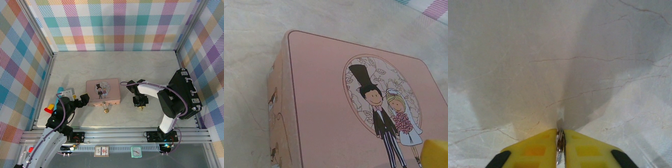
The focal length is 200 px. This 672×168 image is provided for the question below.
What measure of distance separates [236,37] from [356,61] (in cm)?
17.6

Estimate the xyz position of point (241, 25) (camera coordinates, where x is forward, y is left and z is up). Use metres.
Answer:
(0.290, 0.145, 0.089)

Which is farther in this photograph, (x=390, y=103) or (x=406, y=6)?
(x=406, y=6)

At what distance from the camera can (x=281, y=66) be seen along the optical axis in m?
0.21

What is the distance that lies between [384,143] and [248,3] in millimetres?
301

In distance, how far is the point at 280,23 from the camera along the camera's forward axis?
33.5cm

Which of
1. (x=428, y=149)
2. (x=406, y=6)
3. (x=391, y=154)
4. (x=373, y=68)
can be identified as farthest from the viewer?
(x=406, y=6)

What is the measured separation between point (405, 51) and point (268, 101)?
0.39m

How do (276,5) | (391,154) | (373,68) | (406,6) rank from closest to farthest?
(391,154)
(373,68)
(276,5)
(406,6)

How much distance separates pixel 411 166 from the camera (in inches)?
8.19

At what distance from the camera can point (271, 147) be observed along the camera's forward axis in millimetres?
222

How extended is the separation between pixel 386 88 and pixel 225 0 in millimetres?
280

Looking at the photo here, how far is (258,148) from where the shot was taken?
0.22 metres

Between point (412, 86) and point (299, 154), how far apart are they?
0.19 meters

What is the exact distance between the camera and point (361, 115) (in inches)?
8.13

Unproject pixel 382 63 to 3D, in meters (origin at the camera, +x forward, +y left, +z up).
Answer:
(0.274, -0.063, 0.028)

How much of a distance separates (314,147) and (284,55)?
97 millimetres

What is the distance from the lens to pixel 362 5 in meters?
0.53

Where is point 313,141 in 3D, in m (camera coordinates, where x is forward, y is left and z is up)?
(0.165, 0.019, -0.047)

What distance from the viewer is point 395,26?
22.15 inches

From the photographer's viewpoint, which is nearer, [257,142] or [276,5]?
[257,142]

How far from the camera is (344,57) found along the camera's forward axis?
0.787 feet

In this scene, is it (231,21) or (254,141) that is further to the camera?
(231,21)
